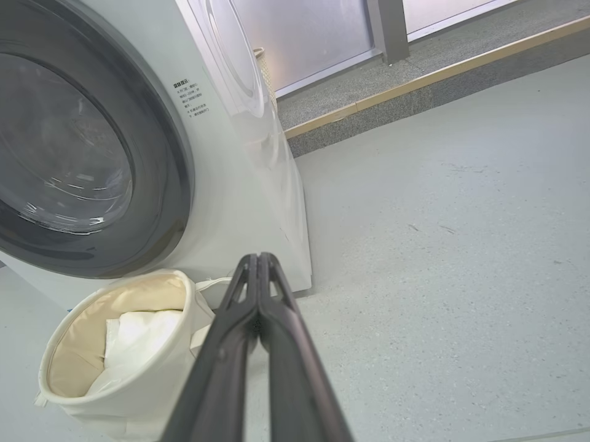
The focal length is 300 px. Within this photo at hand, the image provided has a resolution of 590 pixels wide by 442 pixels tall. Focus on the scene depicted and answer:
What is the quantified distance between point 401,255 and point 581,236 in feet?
1.025

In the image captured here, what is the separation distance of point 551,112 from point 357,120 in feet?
1.783

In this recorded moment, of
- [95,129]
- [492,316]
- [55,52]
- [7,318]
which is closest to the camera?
[55,52]

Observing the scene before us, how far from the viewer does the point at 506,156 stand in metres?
0.820

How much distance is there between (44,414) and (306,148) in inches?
44.43

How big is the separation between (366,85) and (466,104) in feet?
1.117

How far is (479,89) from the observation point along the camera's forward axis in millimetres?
1087

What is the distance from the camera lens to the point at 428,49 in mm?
1201

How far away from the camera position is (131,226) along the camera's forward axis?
48.9cm

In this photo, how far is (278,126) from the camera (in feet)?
2.547

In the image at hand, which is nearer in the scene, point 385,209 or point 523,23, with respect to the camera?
point 385,209

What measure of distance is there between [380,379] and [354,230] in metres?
0.370

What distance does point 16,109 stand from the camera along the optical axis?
1.346ft

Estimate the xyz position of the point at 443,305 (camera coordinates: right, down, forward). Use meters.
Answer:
(0.264, 0.152, 0.577)

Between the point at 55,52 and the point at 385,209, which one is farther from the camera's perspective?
the point at 385,209

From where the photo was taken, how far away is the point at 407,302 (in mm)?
600

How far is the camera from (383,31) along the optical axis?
1146 mm

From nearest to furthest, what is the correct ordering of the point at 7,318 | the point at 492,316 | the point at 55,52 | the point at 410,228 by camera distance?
the point at 55,52, the point at 492,316, the point at 410,228, the point at 7,318

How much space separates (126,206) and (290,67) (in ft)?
3.443

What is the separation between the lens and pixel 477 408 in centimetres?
44.5

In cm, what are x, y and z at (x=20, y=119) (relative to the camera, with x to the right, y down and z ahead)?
(-43.2, -16.2, 42.3)

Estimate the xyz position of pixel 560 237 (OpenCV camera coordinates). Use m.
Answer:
(0.493, 0.030, 0.607)
